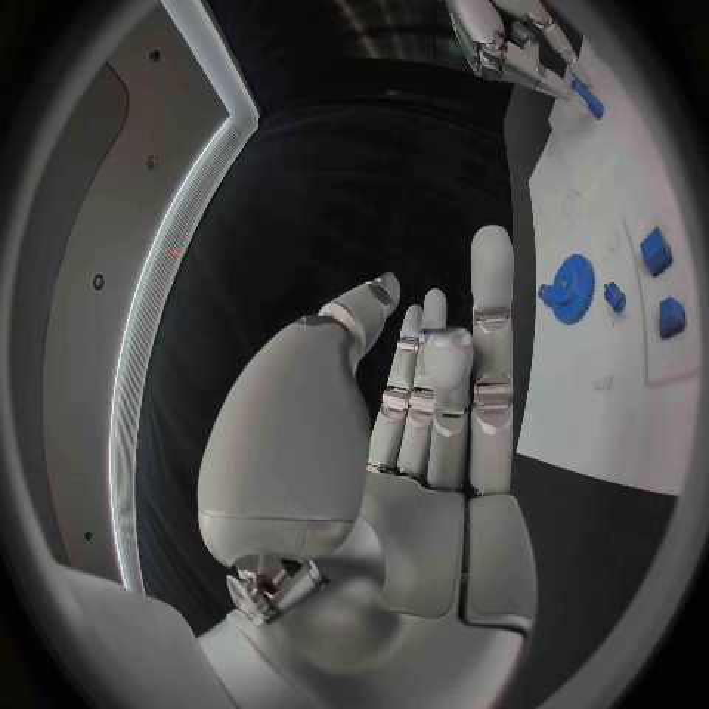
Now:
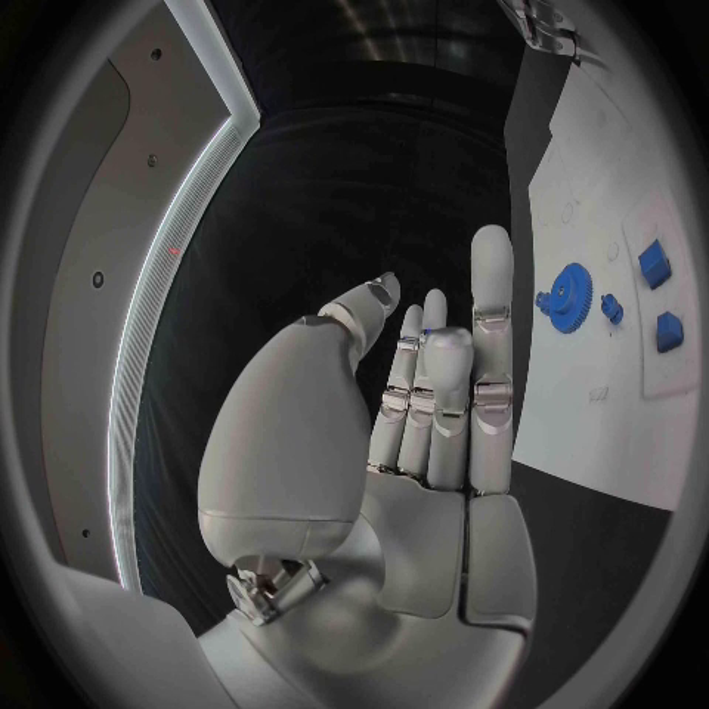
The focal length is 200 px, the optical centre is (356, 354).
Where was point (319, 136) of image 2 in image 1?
[318, 134]
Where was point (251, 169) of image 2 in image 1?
[250, 168]
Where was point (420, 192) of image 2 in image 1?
[419, 187]
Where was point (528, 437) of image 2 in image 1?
[533, 431]
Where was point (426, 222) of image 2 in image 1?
[426, 217]
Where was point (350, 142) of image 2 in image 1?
[349, 139]
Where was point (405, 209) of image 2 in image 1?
[405, 204]
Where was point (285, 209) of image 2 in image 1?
[285, 206]
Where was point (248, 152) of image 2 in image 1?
[247, 152]
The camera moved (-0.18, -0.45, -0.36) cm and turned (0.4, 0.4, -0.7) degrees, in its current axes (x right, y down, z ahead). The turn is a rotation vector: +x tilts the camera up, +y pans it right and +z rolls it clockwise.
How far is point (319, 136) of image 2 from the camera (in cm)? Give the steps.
Same point in image 1: (318, 134)
Lens distortion: too large to triangulate
Depth ≈ 82.9 cm
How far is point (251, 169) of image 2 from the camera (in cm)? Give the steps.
Same point in image 1: (250, 168)
Lens distortion: too large to triangulate
Depth ≈ 95.7 cm
